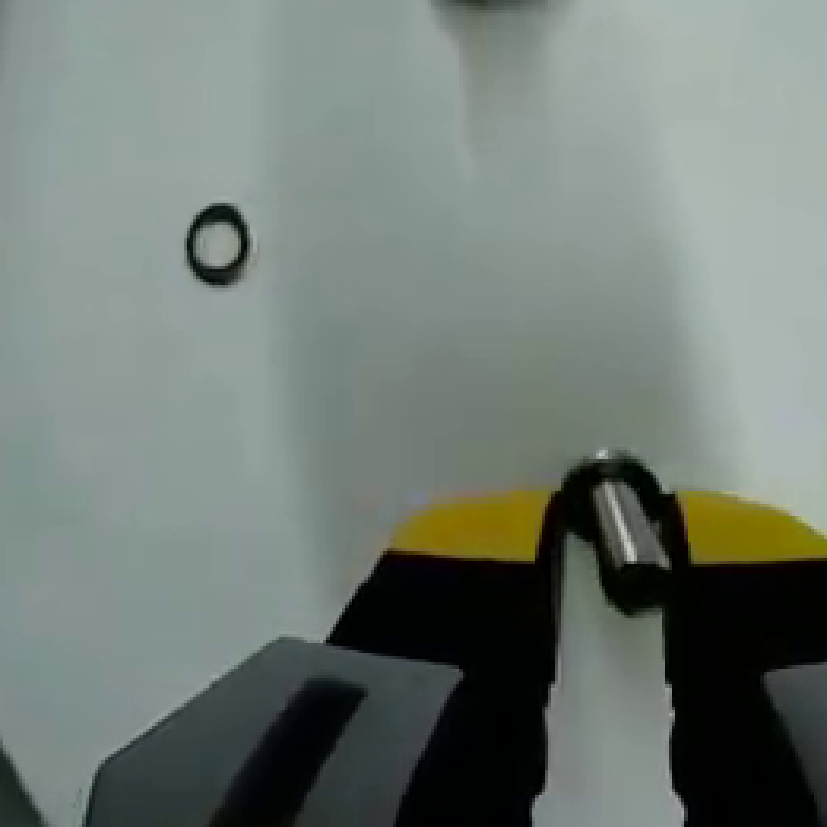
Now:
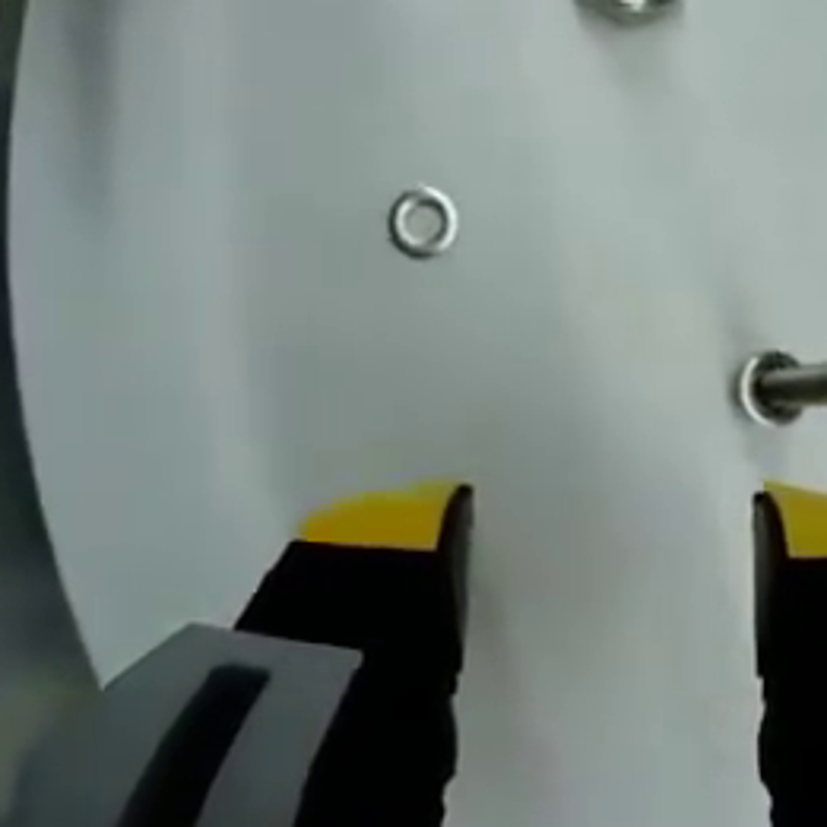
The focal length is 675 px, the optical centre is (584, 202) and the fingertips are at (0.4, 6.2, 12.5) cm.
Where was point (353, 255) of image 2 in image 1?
[147, 280]
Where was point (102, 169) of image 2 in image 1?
out of view
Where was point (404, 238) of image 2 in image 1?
[201, 262]
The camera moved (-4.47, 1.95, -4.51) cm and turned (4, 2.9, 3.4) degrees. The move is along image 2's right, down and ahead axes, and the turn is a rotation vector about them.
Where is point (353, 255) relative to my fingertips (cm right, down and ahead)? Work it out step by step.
Match in image 1: (147, 280)
Lens distortion: too large to triangulate
Depth ≈ 17.6 cm
Right of the camera ≈ -6.3 cm
Down from the camera ≈ 1.4 cm
From the fingertips = (right, down, depth) - fingertips = (-6.3, 1.4, 17.6) - (0.4, 6.2, 12.5) = (-6.7, -4.8, 5.1) cm
Between the fingers? no
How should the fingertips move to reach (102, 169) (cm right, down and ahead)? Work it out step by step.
Match in image 1: out of view, so can't triangulate
Depth ≈ 17.6 cm
Right of the camera ≈ -15.4 cm
Down from the camera ≈ -1.1 cm
From the fingertips = (right, down, depth) - fingertips = (-15.4, -1.1, 17.6) - (0.4, 6.2, 12.5) = (-15.8, -7.3, 5.1) cm
Between the fingers? no
